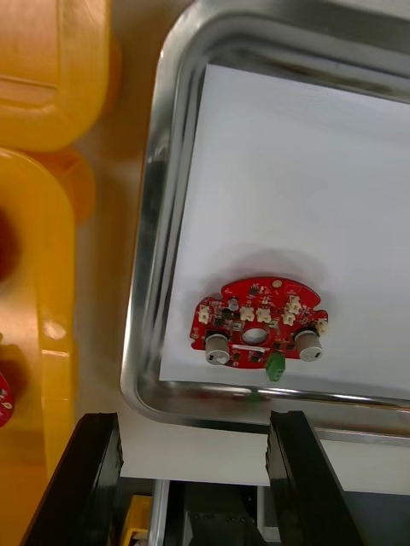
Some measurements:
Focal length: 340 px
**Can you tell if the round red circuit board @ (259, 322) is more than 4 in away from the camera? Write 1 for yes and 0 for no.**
1

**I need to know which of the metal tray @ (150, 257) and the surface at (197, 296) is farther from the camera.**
the surface at (197, 296)

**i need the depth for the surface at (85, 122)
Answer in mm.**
about 116 mm

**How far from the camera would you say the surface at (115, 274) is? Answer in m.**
about 0.219 m

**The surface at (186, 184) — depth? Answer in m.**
about 0.190 m

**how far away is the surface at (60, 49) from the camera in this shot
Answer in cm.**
about 10.6 cm

